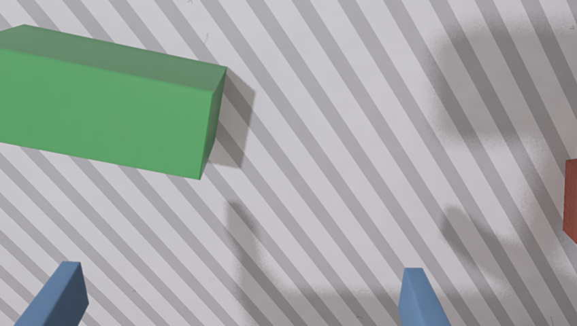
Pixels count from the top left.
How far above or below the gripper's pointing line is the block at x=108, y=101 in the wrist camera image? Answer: 1.2 in up
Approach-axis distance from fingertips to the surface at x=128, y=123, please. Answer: 2.7 in
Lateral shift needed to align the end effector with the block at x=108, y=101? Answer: 2.2 in left
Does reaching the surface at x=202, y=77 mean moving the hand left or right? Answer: left
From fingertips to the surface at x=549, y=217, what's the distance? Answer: 7.5 in
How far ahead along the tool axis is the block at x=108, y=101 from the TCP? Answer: 2.7 in
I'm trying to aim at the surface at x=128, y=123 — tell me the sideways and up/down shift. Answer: 1.9 in left, 0.8 in up
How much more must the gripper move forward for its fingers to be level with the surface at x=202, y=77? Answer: 3.4 in
